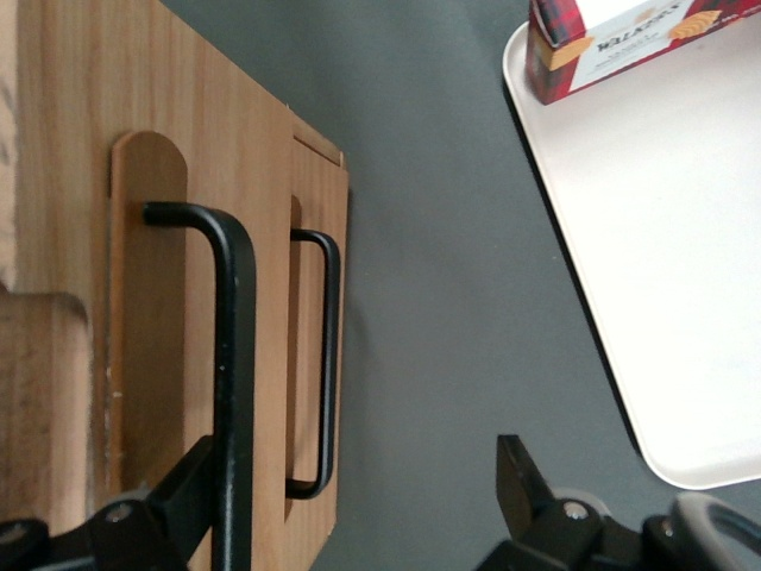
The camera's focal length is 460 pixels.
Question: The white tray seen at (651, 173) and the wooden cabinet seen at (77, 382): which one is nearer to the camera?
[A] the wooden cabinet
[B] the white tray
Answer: A

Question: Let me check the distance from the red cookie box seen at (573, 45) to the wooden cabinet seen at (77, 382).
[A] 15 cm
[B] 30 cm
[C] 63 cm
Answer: B

